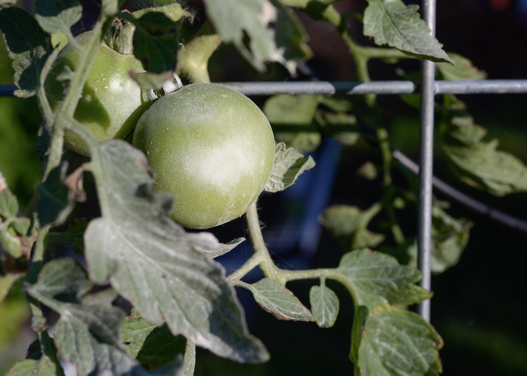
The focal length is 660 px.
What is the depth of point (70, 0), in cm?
28.9
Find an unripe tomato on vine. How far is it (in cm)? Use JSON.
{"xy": [207, 152], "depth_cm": 29.9}
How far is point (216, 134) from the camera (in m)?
0.300
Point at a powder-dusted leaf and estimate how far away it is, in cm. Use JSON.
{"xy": [160, 258], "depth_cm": 26.1}
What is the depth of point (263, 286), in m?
0.343
